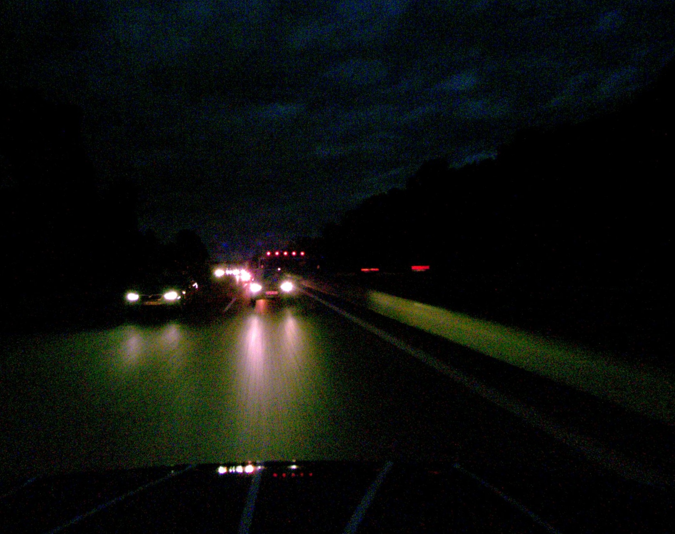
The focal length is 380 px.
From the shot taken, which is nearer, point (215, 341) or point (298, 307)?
point (215, 341)

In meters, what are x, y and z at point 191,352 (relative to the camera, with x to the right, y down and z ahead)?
(-2.85, 1.71, 7.17)

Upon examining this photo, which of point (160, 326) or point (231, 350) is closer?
point (231, 350)

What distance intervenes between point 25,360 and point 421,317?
27.5 ft

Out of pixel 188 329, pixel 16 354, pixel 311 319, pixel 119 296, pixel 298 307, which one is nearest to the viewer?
pixel 16 354

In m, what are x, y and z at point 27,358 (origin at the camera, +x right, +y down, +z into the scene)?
(-6.07, 1.81, 6.52)

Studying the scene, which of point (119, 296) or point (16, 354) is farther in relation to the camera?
point (119, 296)

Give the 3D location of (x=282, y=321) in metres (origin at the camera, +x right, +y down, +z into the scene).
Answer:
(-1.64, 1.64, 11.48)

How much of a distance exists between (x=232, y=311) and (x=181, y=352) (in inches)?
268

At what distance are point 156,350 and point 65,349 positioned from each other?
84.3 inches

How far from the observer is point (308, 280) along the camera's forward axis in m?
30.3

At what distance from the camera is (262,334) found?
921 cm

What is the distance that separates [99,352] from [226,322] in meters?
4.47

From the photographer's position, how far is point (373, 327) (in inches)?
404

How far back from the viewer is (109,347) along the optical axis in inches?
296

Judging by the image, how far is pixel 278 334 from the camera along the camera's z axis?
9.33 m

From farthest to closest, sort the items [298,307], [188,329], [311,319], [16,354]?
1. [298,307]
2. [311,319]
3. [188,329]
4. [16,354]

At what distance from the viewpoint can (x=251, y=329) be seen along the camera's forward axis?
9.93 metres

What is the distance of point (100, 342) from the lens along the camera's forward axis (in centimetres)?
805

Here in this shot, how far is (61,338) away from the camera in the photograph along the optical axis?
8.52m

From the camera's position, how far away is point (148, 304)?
11976 millimetres

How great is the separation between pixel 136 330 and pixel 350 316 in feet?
21.3

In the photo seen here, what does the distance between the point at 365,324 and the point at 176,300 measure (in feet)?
21.0
